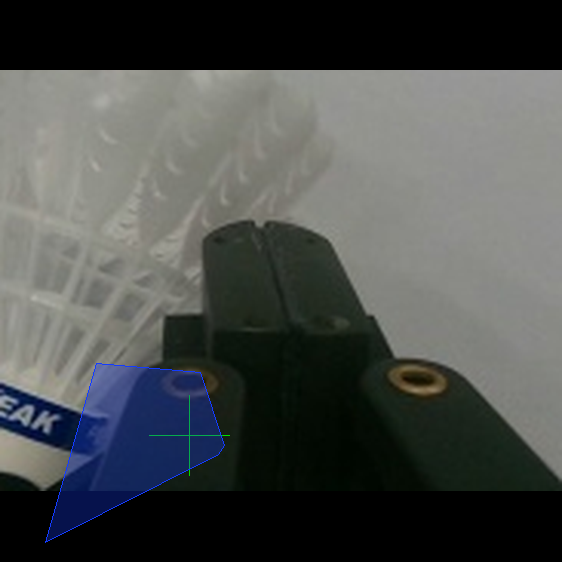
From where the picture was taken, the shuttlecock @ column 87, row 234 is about 4.6 in away.
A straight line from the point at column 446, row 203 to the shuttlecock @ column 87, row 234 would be 3.0 in long.
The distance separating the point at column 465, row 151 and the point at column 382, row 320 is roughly 1.8 in.
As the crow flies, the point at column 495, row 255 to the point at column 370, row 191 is 1.1 in.
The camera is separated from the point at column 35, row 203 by 4.8 in.
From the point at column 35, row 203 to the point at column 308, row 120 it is 2.5 in.
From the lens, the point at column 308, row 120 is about 6.0 in away.
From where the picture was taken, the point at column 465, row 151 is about 6.0 in away.
